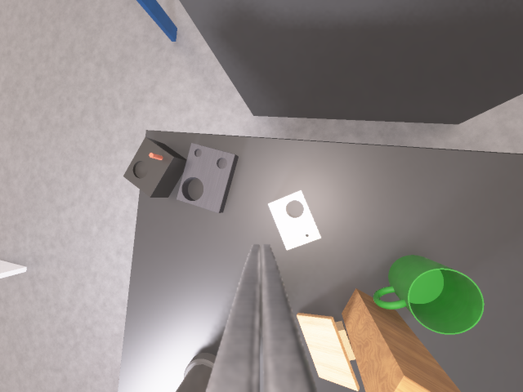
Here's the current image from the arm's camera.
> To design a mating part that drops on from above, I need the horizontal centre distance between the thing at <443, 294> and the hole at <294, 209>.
Approximately 23.3 cm
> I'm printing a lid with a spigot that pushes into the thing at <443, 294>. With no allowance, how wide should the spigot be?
Approximately 8.5 cm
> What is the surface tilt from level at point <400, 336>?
Approximately 90°
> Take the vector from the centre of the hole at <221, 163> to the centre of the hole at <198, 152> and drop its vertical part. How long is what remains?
Approximately 5.6 cm
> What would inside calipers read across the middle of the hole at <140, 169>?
Approximately 3.4 cm
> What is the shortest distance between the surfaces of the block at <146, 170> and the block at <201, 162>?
Approximately 0.6 cm
